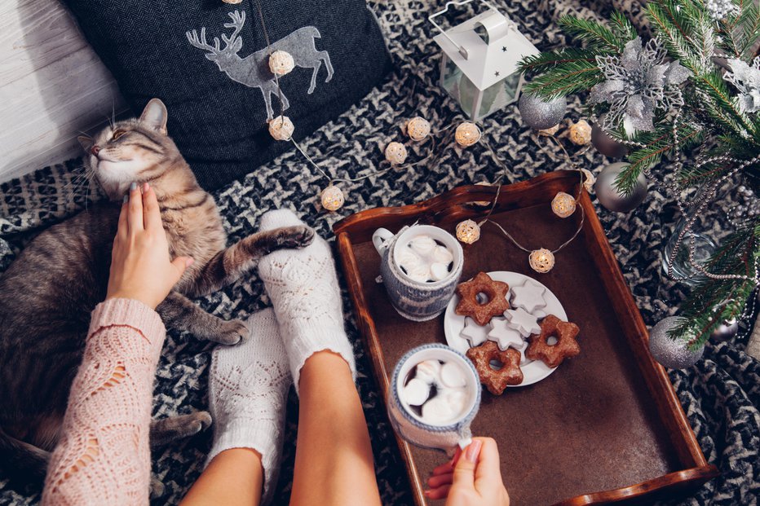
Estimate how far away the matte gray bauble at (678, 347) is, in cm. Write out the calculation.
Edges: (657, 322), (690, 366)
True span ≈ 8.7 cm
Span in pixels = √((690 - 657)² + (366 - 322)²) = 55 px
Focal length ≈ 540 px
Depth = focal length × true span / span in pixels = 540 × 8.7 / 55 = 85.4 cm
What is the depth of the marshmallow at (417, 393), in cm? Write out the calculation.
Edges: (401, 392), (429, 392)
True span ≈ 4.0 cm
Span in pixels = 429 - 401 = 28 px
Depth = focal length × true span / span in pixels = 540 × 4.0 / 28 = 77.1 cm
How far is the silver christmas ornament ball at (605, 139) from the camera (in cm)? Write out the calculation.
Edges: (594, 123), (623, 156)
True span ≈ 8.1 cm
Span in pixels = √((623 - 594)² + (156 - 123)²) = 44 px
Depth = focal length × true span / span in pixels = 540 × 8.1 / 44 = 99.4 cm
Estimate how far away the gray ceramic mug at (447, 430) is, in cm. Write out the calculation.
Edges: (433, 342), (433, 448)
True span ≈ 14.4 cm
Span in pixels = 448 - 342 = 106 px
Depth = focal length × true span / span in pixels = 540 × 14.4 / 106 = 73.4 cm
